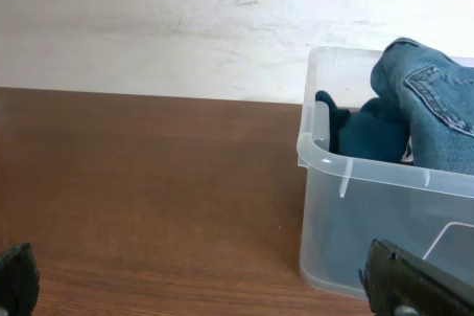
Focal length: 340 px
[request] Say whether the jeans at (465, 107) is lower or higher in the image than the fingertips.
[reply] higher
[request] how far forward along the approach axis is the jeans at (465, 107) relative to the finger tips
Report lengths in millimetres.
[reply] 183mm
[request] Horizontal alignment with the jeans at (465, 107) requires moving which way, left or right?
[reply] right
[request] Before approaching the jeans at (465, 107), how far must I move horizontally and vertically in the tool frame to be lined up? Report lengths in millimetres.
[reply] right: 209mm; down: 23mm
